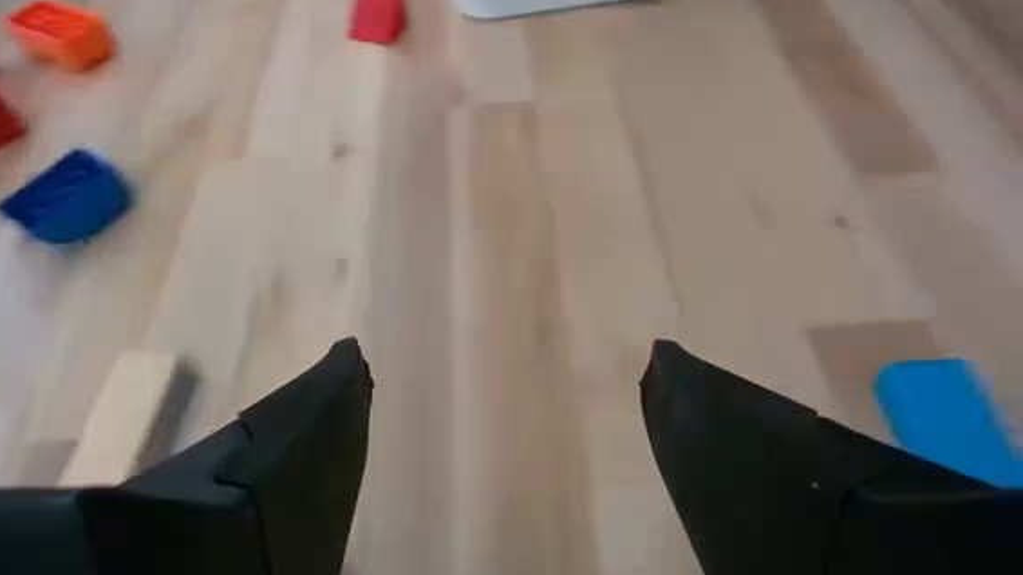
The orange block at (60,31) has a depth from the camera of 14.1 inches.
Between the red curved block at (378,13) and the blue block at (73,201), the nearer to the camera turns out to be the blue block.
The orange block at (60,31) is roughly 1.5 inches across.
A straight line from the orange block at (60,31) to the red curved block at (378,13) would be 7.8 inches long.
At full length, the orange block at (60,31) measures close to 2.8 inches.
